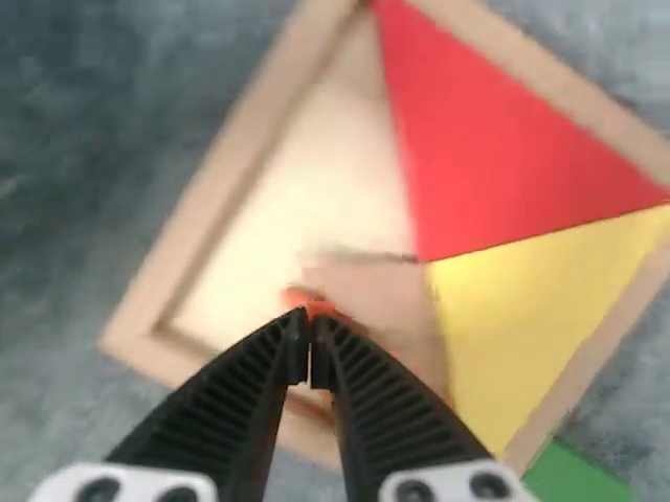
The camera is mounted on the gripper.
Which lies at the greater depth: the point at 111,310 or the point at 395,481? Format: JSON
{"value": "point at 111,310"}
How far off is the large red triangle at pixel 492,157 from whoever took this picture in inches? Format: JSON
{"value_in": 4.7}
Identify whichever of the large yellow triangle at pixel 525,324 and the point at 280,407 lies farther from the camera. Format: JSON
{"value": "large yellow triangle at pixel 525,324"}
